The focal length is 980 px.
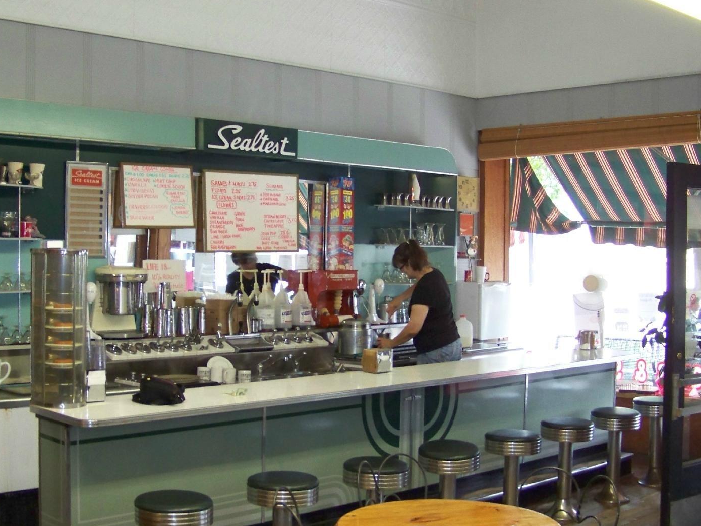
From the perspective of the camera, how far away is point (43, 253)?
15.6ft

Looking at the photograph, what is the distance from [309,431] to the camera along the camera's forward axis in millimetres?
5435

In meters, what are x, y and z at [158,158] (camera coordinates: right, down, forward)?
(-1.37, -0.74, 7.03)

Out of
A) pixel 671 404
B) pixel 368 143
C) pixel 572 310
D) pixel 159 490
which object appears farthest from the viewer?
pixel 572 310

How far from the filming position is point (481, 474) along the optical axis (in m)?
6.53

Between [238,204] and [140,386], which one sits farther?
[238,204]

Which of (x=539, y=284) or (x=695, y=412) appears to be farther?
(x=539, y=284)

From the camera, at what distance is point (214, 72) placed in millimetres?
7458

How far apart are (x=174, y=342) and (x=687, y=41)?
480cm

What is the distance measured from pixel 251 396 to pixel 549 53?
5.27 metres

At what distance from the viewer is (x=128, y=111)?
672 centimetres

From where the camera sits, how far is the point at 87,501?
181 inches

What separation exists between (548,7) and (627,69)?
106 cm

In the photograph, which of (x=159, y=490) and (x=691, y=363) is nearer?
(x=159, y=490)

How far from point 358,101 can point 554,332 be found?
3.29 m

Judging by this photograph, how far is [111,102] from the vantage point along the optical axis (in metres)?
6.86

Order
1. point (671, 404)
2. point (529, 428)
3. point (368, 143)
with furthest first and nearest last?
point (368, 143) > point (529, 428) > point (671, 404)

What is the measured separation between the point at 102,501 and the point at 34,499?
3.89ft

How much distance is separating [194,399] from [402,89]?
4689mm

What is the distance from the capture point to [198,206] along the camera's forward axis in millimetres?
7247

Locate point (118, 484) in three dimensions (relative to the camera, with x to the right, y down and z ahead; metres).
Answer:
(-1.12, 1.07, 4.71)

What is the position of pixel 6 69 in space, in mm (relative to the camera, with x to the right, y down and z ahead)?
(-2194, -1232, 6335)

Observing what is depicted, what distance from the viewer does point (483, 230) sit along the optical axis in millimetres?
9531
